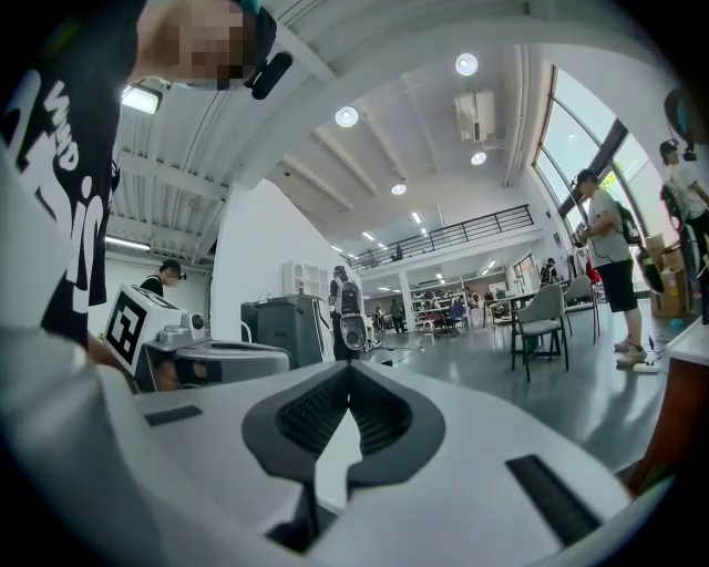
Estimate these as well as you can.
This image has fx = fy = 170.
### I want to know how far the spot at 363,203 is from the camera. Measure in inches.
About 281.8 in from the camera.

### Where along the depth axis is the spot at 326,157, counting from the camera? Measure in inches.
That's 194.2 in.

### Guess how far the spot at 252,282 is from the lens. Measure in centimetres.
It's roughly 224.4 cm from the lens.

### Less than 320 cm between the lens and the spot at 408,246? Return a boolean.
false

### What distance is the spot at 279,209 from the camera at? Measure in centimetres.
That's 306.1 cm.

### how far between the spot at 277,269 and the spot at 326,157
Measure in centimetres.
Around 459.8 cm, point to point.

